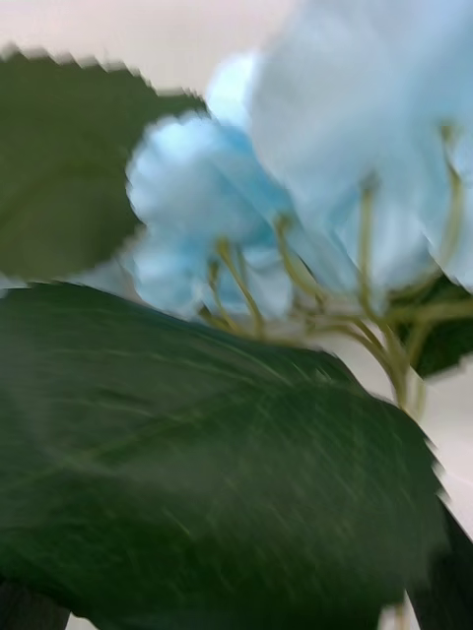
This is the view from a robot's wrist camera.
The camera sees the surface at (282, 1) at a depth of 15.8 cm.
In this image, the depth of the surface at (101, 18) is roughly 16.8 cm.
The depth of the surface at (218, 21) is 16.1 cm.
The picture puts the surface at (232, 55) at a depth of 16.0 cm.
